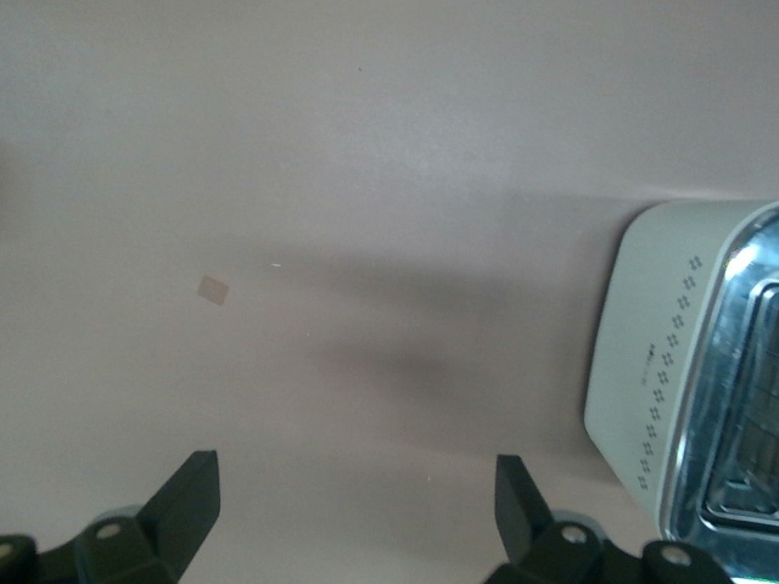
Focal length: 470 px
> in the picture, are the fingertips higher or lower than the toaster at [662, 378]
Lower.
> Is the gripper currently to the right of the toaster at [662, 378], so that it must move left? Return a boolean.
false
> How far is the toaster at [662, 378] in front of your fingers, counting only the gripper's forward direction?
Approximately 15.4cm.
